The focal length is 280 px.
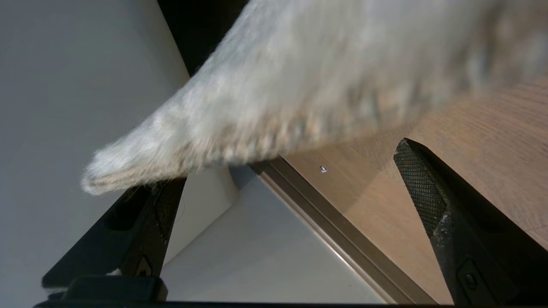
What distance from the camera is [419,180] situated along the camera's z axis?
0.322 ft

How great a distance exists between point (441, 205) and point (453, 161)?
9.43 inches

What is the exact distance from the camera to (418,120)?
0.29 m

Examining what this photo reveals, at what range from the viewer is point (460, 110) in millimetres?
237

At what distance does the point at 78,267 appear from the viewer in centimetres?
6.2

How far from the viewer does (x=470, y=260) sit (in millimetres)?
71

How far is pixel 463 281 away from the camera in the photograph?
75 millimetres

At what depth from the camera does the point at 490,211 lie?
0.245ft

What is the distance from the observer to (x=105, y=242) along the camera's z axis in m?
0.07

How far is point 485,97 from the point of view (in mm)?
212

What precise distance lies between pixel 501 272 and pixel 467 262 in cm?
1.3

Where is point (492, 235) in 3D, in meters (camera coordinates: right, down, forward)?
(0.054, 0.020, 0.068)

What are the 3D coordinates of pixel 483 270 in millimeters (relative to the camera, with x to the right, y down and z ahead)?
(50, 28, 66)

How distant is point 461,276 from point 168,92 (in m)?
0.29

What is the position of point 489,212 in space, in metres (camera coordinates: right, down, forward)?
(0.058, 0.015, 0.074)
